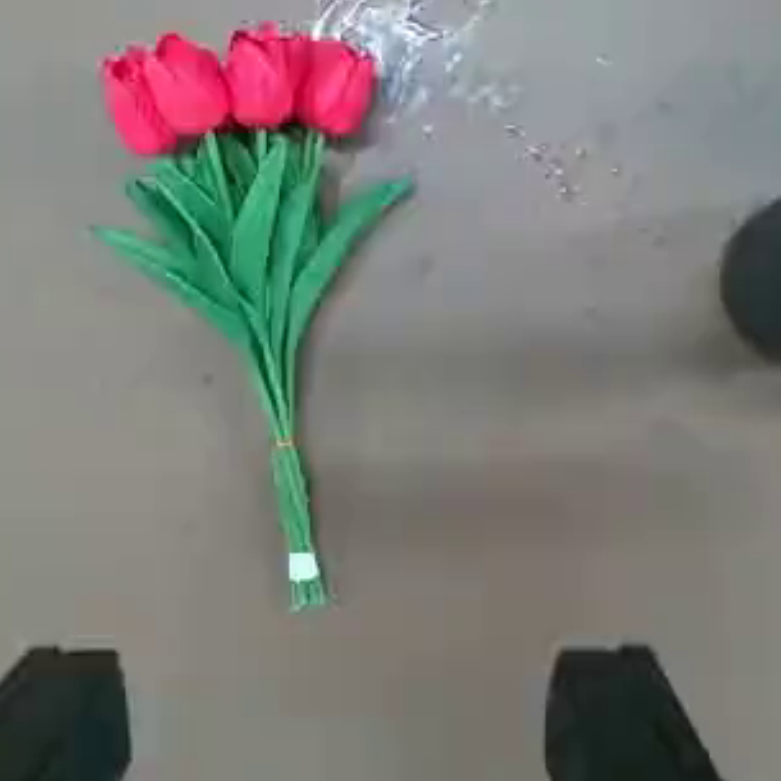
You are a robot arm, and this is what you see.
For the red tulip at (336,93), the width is 37 millimeters.
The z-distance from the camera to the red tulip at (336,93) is 512 millimeters.
